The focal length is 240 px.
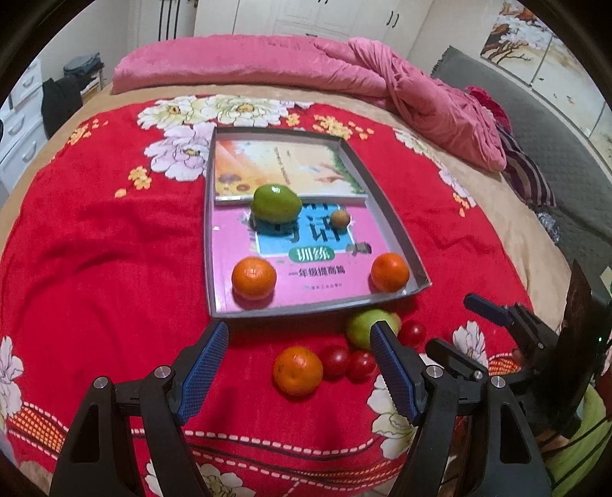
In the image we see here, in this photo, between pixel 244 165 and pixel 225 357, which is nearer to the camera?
pixel 225 357

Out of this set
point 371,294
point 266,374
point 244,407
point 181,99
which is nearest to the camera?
point 244,407

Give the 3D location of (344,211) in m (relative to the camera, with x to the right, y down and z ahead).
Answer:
(0.050, -0.058, 0.269)

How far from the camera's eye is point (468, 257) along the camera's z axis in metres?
0.329

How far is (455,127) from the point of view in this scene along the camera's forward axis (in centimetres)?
53.3

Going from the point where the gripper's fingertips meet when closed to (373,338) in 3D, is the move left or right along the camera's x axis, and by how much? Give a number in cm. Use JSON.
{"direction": "right", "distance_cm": 3.6}

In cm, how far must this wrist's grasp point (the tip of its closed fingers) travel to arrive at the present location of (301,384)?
6.8

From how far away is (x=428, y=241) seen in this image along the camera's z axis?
32.1cm

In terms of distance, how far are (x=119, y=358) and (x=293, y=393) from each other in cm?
15.2

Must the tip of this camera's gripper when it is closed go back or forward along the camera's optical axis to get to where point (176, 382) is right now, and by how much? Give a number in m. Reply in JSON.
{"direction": "back", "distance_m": 0.062}

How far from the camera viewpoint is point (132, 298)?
0.178m

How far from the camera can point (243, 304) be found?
0.660 ft

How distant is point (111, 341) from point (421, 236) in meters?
0.399

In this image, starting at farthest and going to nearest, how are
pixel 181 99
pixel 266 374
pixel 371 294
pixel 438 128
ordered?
pixel 438 128
pixel 181 99
pixel 371 294
pixel 266 374

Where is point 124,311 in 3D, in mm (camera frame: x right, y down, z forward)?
(-162, 45, 168)

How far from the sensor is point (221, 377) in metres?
0.166

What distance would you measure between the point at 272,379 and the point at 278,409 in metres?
0.026

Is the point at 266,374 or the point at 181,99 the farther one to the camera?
the point at 181,99

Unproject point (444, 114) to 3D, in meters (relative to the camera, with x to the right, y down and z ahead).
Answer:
(0.424, -0.438, 0.505)

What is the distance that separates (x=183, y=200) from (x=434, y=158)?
1.881 feet

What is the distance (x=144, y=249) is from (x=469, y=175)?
0.814 m

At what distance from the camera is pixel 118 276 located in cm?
18.7

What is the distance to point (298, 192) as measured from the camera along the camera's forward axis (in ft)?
0.937

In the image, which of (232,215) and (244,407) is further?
(232,215)

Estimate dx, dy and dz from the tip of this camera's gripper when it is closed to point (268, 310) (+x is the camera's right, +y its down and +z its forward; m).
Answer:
(-0.026, 0.004, 0.052)

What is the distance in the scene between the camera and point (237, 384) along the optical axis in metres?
0.167

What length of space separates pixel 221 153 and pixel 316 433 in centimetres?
35.5
